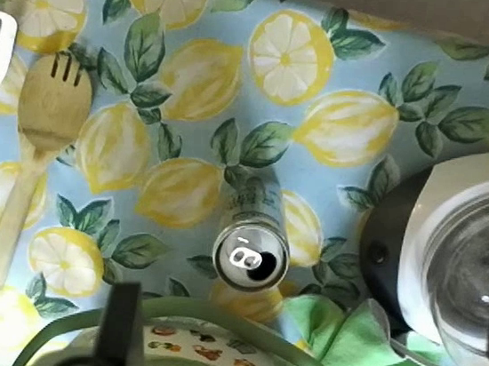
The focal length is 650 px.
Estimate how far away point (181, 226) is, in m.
0.621
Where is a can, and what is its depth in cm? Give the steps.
Location: (251, 247)
Endpoints: (222, 226), (285, 235)
Size in the image = sqrt((285 - 222)^2 + (235 - 226)^2) = 64 px
Actual size ≈ 4.5 cm
Distance from the camera = focal length * actual size / size in the image = 650 * 4.5 / 64 = 45.7 cm
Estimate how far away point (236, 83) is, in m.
0.576
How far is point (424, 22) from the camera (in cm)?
122.9
